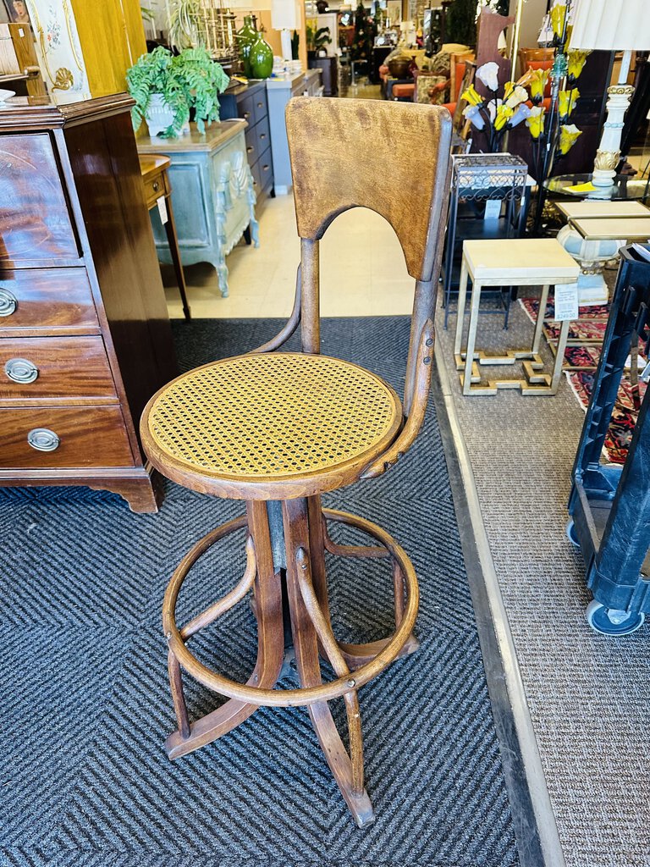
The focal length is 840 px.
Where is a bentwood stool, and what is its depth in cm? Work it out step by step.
Position in the image: (308, 435)
Edge pixels: (240, 721), (370, 102)
Apparent size = √((370 − 240)² + (721 − 102)²) = 633 px
Real size ≈ 95.5 cm
Depth = focal length × real size / apparent size = 840 × 95.5 / 633 = 126.7 cm
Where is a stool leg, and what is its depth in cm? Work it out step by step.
Position in the image: (311, 663)
Edge pixels: (285, 502), (358, 825)
Apparent size = √((358 − 285)² + (825 − 502)²) = 331 px
Real size ≈ 53.9 cm
Depth = focal length × real size / apparent size = 840 × 53.9 / 331 = 136.8 cm
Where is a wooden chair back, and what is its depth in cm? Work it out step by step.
Position in the image: (377, 182)
Edge pixels: (359, 102), (405, 411)
Apparent size = √((405 − 359)² + (411 − 102)²) = 312 px
Real size ≈ 45.7 cm
Depth = focal length × real size / apparent size = 840 × 45.7 / 312 = 123.0 cm
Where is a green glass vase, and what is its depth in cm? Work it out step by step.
Position in the image: (246, 43)
Edge pixels: (246, 77), (247, 14)
Apparent size = √((247 − 246)² + (77 − 14)²) = 63 px
Real size ≈ 35.9 cm
Depth = focal length × real size / apparent size = 840 × 35.9 / 63 = 478.7 cm
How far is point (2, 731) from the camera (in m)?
1.55
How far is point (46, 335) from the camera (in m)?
1.85
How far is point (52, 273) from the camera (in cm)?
177.4
